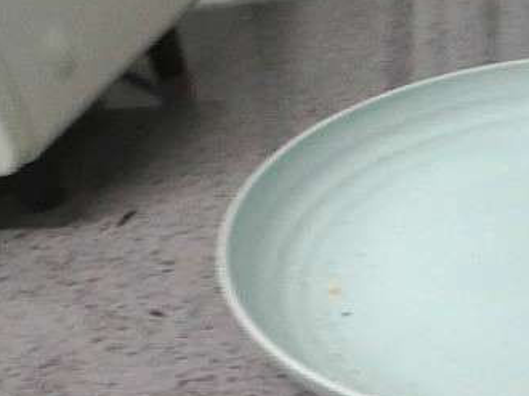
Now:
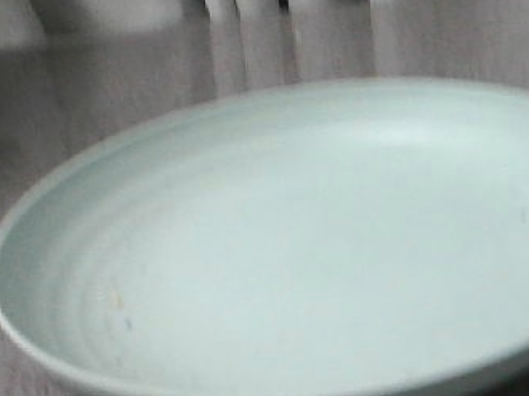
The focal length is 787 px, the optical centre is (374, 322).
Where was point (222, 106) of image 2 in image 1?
[441, 80]
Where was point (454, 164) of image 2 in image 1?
out of view
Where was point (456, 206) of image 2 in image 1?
out of view
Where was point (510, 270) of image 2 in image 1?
out of view
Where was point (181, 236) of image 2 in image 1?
[395, 220]
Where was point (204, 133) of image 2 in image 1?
[421, 109]
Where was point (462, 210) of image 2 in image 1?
out of view
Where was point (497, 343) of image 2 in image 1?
out of view
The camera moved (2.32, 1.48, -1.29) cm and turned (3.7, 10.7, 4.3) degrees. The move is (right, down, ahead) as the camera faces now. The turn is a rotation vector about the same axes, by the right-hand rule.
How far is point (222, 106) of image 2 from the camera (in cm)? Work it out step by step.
Match in image 1: (441, 80)
Lens distortion: small
Without the rotation = (441, 80) rotated by (-3.7, -10.7, -4.3) degrees = (278, 135)
Shift in x = 278 - 222 = 56 px
Pixels from centre = 278 - 374 = -96 px
Depth = (focal length · move right - pixels from centre · move ahead) / shift = (787 · 2.32 - (-96) · (-1.29)) / 56 = (1825.84 - 123.84) / 56 = 1702 / 56 = 30.4 cm
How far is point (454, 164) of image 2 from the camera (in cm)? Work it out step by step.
Match in image 1: out of view, so can't triangulate
Estimated depth ≈ 30.4 cm
